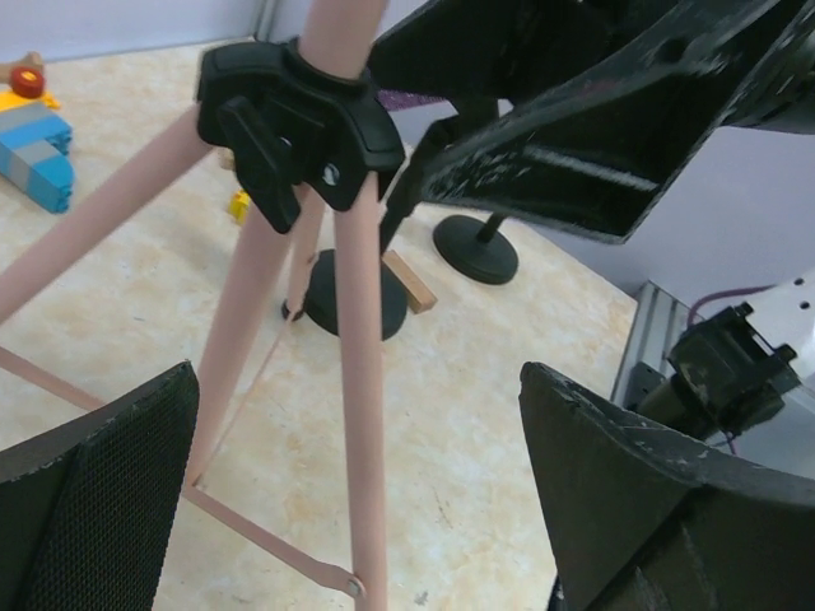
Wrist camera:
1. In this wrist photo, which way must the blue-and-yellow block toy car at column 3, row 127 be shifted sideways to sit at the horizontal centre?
Right
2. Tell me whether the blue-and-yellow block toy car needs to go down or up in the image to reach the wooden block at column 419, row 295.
Down
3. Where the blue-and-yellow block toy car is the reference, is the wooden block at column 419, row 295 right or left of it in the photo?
Right
